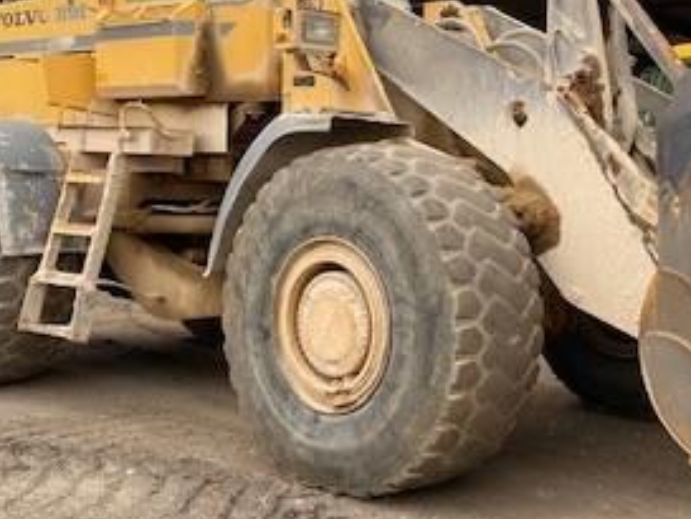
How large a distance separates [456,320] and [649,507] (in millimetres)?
1163

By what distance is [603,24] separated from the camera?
4.87 metres

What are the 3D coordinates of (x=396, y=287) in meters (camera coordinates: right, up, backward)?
(0.17, -0.09, -4.38)

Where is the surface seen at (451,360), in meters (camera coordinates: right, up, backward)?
(0.35, -0.33, -4.21)

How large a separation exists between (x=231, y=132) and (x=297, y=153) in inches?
36.0

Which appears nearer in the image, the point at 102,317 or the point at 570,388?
the point at 570,388

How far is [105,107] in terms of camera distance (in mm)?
6524

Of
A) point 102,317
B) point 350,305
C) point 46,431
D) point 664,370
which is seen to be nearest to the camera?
point 664,370

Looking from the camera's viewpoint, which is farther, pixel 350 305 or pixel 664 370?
pixel 350 305

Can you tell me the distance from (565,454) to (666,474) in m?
0.50

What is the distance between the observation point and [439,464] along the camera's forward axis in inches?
172

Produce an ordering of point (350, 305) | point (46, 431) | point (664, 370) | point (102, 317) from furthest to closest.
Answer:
point (102, 317) → point (46, 431) → point (350, 305) → point (664, 370)

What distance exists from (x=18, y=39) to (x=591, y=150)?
392 centimetres

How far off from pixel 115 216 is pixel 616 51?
270 cm

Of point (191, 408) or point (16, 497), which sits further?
point (191, 408)

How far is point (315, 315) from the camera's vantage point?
4.75 metres

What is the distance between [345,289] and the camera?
15.2 ft

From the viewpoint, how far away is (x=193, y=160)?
634cm

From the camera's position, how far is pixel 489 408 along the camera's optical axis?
4291 millimetres

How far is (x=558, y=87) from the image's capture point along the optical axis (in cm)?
464

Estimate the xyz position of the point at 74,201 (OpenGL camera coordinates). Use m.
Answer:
(-1.29, 0.29, -6.40)

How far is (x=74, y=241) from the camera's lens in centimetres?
636

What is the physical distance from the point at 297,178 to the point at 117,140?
1653mm
